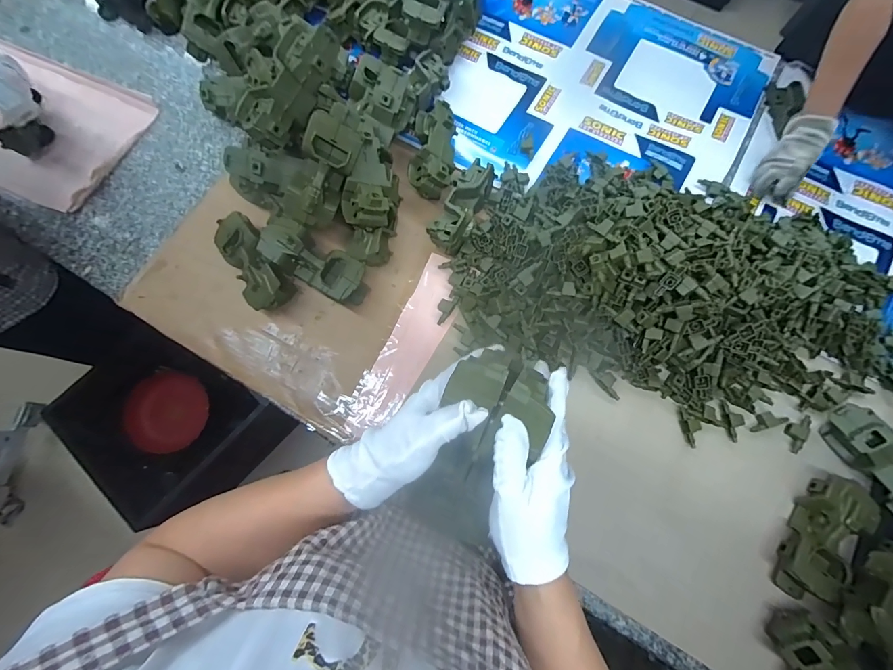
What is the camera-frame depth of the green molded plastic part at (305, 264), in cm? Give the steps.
Edge pixels: (260, 231), (365, 292)
True size across the view ≈ 20.8 cm
Size in the image = √((365 - 260)² + (292 - 231)²) = 121 px
Focal length ≈ 380 px
Distance = focal length · true size / size in the image = 380 · 20.8 / 121 = 65.3 cm
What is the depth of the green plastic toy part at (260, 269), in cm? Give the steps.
Edge pixels: (221, 219), (278, 307)
True size across the view ≈ 18.5 cm
Size in the image = √((278 - 221)² + (307 - 219)²) = 105 px
Distance = focal length · true size / size in the image = 380 · 18.5 / 105 = 67.0 cm
